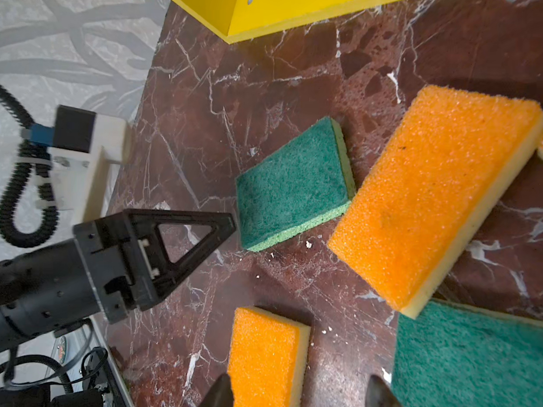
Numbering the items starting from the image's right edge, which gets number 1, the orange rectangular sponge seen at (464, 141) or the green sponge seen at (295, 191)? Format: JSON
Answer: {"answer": "the orange rectangular sponge"}
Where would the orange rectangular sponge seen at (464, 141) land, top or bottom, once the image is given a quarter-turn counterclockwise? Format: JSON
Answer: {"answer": "top"}
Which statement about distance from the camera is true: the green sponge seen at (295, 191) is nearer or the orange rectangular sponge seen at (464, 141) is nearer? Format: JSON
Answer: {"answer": "the orange rectangular sponge is nearer"}
